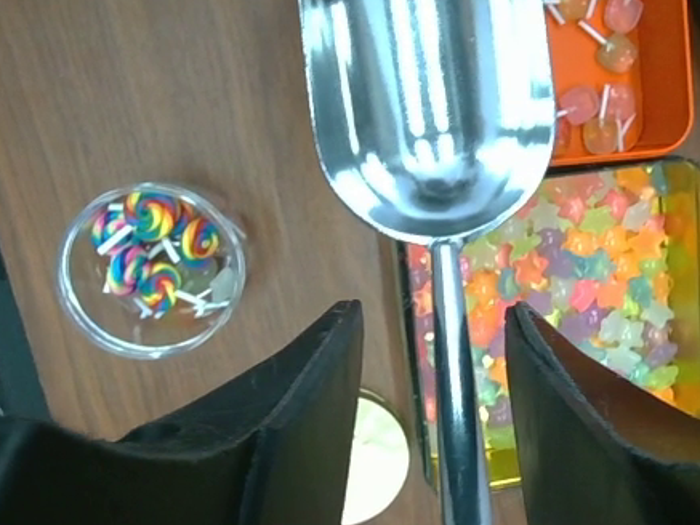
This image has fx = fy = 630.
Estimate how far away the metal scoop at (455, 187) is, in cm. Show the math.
Physical span: about 4.6 cm
Edge pixels: (343, 201), (540, 178)
Span in pixels = sqrt((540 - 343)^2 + (201 - 178)^2) = 198 px
Distance from the camera = focal length * physical span / span in pixels = 630 * 4.6 / 198 = 14.6 cm
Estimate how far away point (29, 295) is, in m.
0.341
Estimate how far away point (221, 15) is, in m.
0.341
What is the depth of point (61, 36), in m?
0.329
